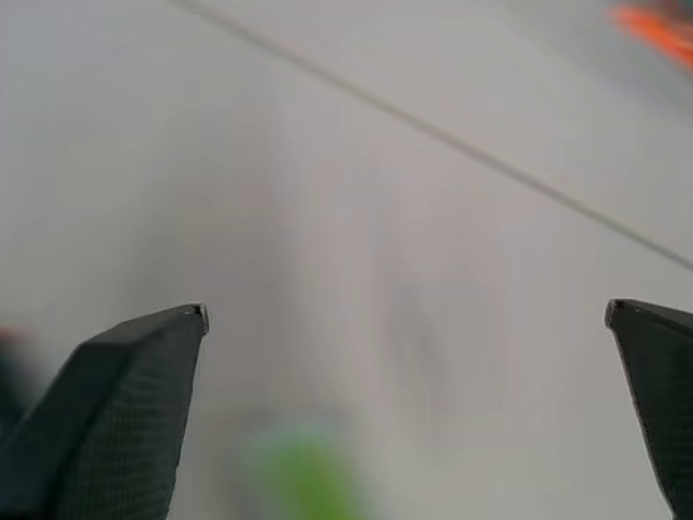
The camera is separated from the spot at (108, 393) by 6.6 centimeters.
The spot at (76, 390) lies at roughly 6.7 centimeters from the camera.
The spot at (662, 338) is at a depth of 8.2 centimeters.
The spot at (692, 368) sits 7.4 centimeters from the camera.
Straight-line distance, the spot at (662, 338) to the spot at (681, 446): 1.5 centimeters.
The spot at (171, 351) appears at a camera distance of 8.5 centimeters.
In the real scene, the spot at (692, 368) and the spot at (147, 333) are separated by 7.1 centimeters, point to point.
